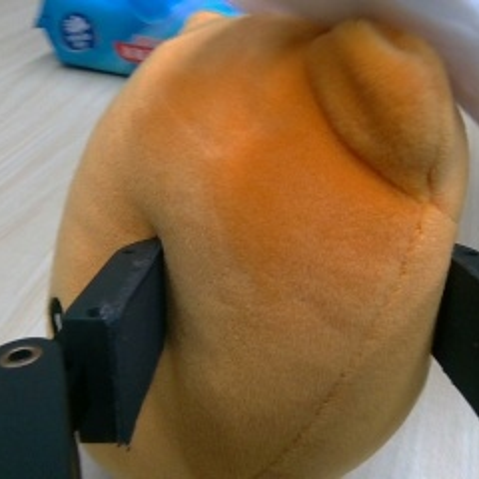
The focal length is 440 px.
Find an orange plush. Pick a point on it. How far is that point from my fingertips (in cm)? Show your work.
Where the fingertips would meet: at (292, 268), depth ≈ 11.4 cm
Orange plush: at (278, 152), depth ≈ 7.8 cm
Ahead = object depth - fingertip depth = 7.8 - 11.4 = -3.6 cm
Right of the fingertips ≈ -0.5 cm
Down from the fingertips ≈ -2.3 cm
Straight-line distance = √(ahead² + right² + down²) = √((-3.6)² + (-0.5)² + (-2.3)²) = 4.3 cm
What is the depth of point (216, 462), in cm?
8.6
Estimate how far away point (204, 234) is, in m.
0.08
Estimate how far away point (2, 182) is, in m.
0.25
